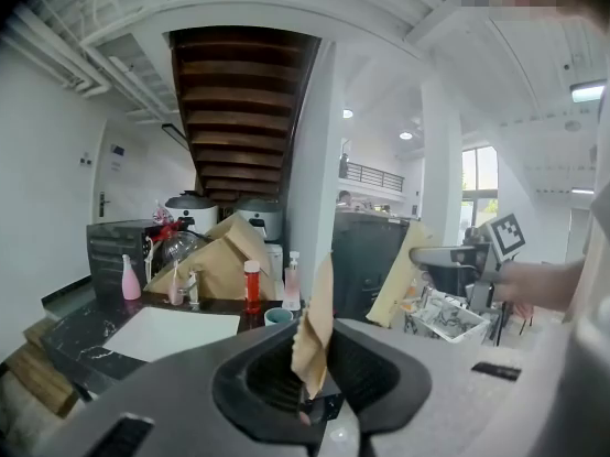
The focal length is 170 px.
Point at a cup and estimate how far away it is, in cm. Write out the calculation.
Pixel: (280, 315)
Edge pixels: (264, 318), (291, 312)
Span in pixels = sqrt((291 - 264)^2 + (318 - 312)^2) = 28 px
True span ≈ 8.4 cm
Distance from the camera = focal length * true span / span in pixels = 170 * 8.4 / 28 = 51.0 cm
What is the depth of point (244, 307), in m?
0.669
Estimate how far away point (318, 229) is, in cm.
100.5
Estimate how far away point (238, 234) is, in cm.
71.4
